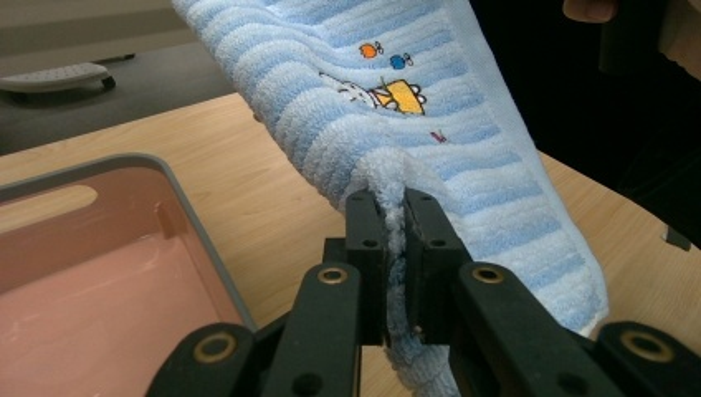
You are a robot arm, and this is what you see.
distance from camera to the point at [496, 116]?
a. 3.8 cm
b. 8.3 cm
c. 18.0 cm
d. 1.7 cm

c.

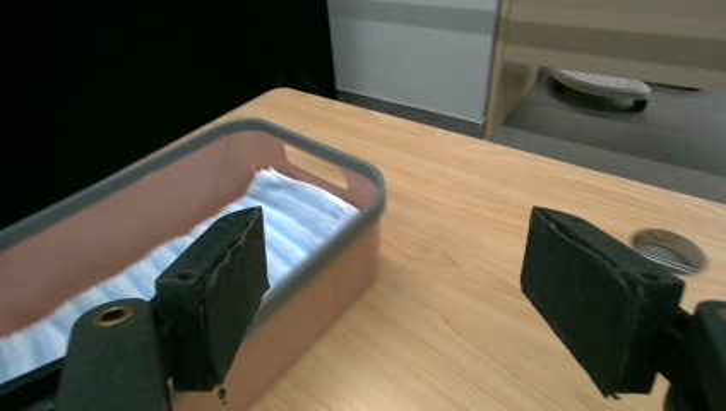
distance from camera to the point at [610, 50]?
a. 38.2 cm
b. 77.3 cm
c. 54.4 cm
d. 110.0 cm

d.

